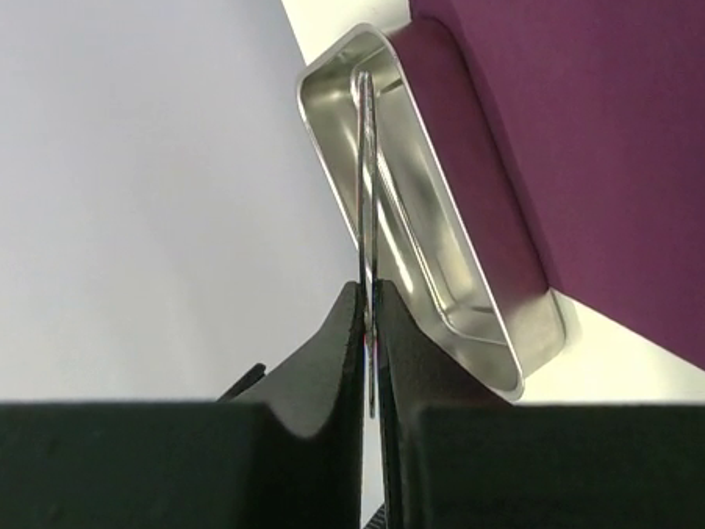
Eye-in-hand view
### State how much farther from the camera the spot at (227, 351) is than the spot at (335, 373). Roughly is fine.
Around 456 mm.

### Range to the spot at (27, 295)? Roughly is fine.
Around 480 mm.

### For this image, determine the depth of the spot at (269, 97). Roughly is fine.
Around 554 mm.

